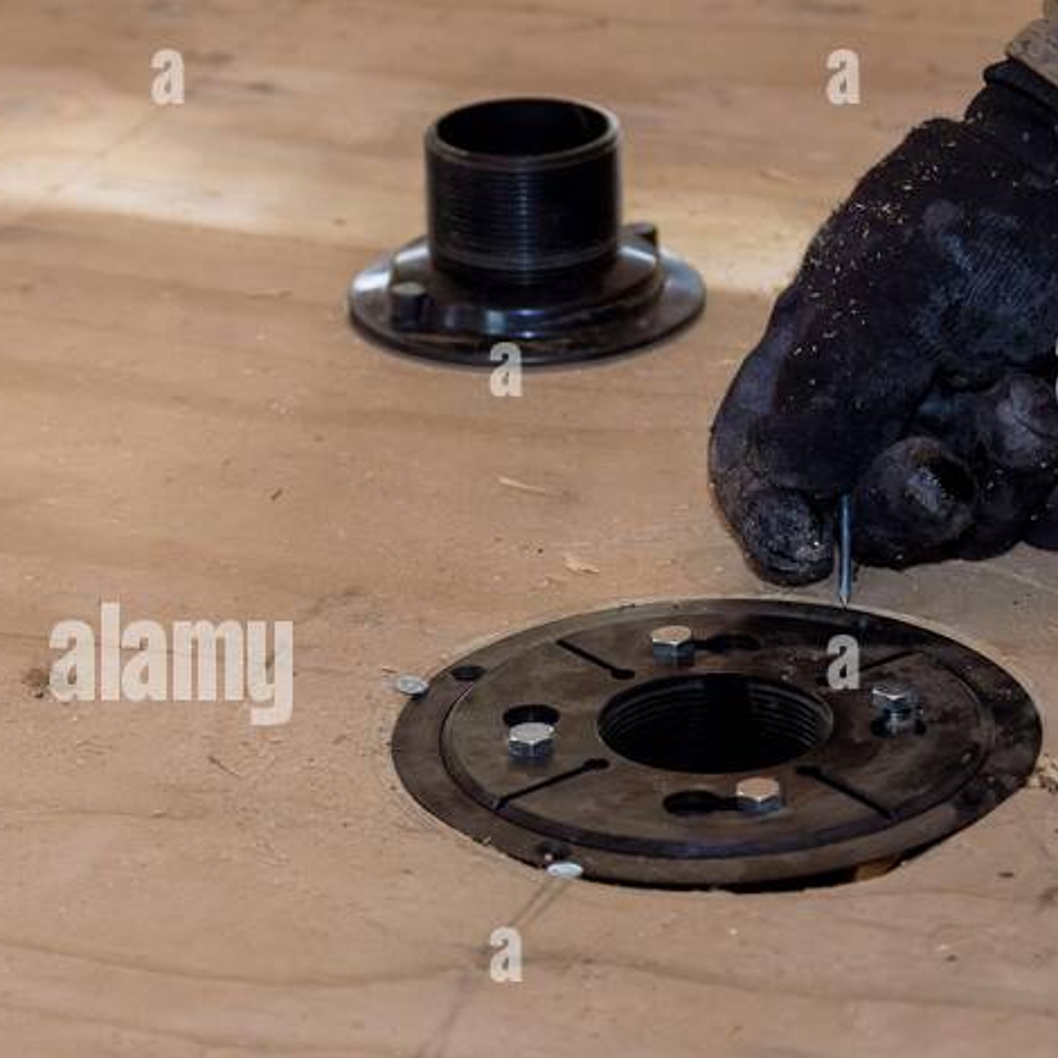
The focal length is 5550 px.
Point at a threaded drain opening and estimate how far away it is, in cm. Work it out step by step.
Pixel: (714, 723)
Edge pixels: (599, 723), (831, 723)
Apparent size = 831 - 599 = 232 px
True size ≈ 6.6 cm
Depth = focal length · true size / apparent size = 5550 · 6.6 / 232 = 157.9 cm
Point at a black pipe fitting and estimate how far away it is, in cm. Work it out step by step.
Pixel: (525, 246)
Edge pixels: (356, 275), (658, 232)
Apparent size = √((658 - 356)² + (275 - 232)²) = 305 px
True size ≈ 9.8 cm
Depth = focal length · true size / apparent size = 5550 · 9.8 / 305 = 178.3 cm
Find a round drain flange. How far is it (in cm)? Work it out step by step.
Pixel: (716, 746)
Edge pixels: (395, 752), (1038, 739)
Apparent size = √((1038 - 395)² + (752 - 739)²) = 643 px
True size ≈ 18.0 cm
Depth = focal length · true size / apparent size = 5550 · 18.0 / 643 = 155.4 cm
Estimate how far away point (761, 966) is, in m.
1.455
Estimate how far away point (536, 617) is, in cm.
162.0
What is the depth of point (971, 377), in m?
1.622
